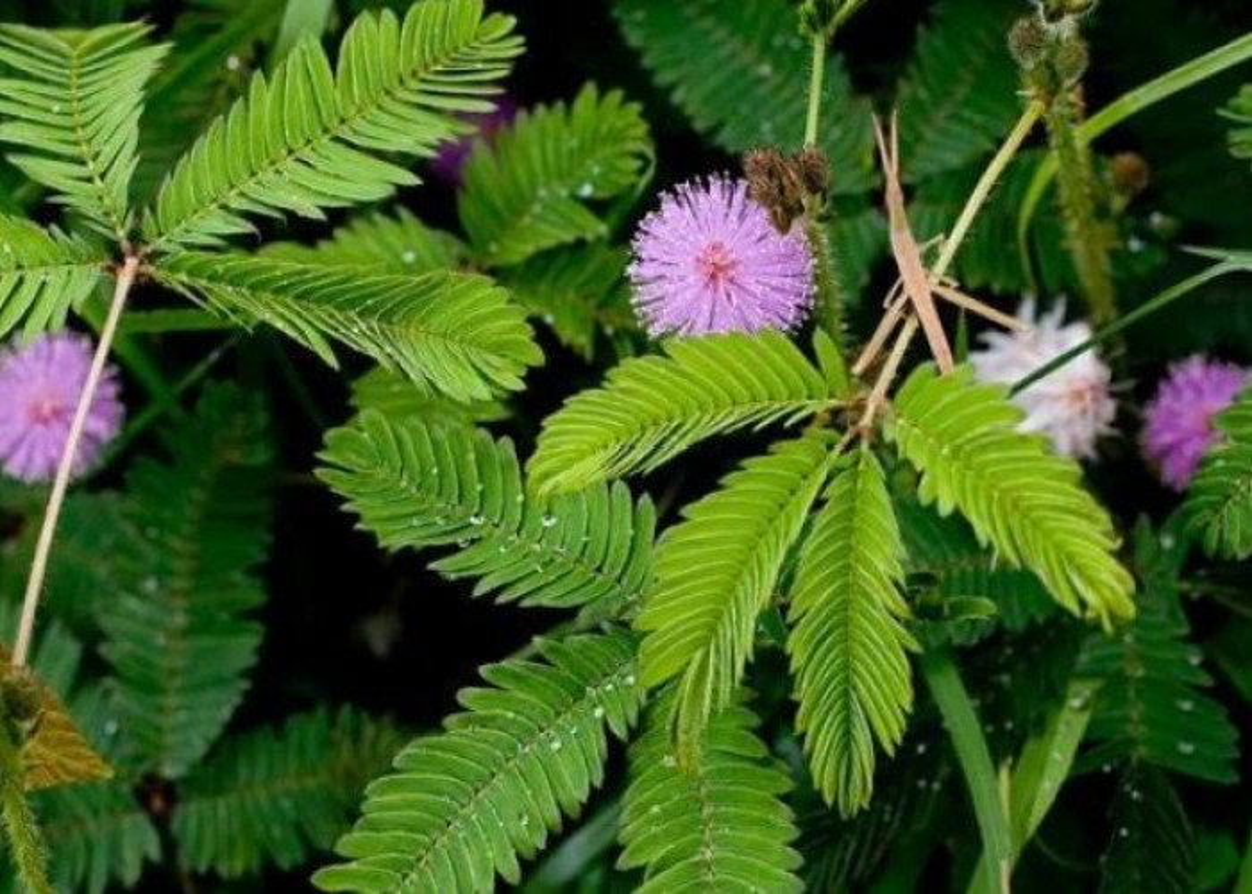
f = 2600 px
Q: I'm curious how wide the green leaflet at pixel column 188, row 585 is. Give it in inches.
A: 0.7 inches
Q: How far into the scene is the purple flower at pixel column 718, row 263, counting from the camera (inches)?
A: 10.1 inches
Q: Is the green leaflet at pixel column 188, row 585 or is the yellow-green young leaf at pixel column 372, row 317 the farther one from the camera?
A: the green leaflet
Q: Looking at the picture, what's the actual width of the purple flower at pixel column 718, row 263 (inches)?
A: 0.7 inches
Q: What length does the green leaflet at pixel column 188, row 585 have (inches)?
A: 1.9 inches
Q: Work out how long the yellow-green young leaf at pixel column 372, row 317 is. Give it in inches.
A: 1.5 inches
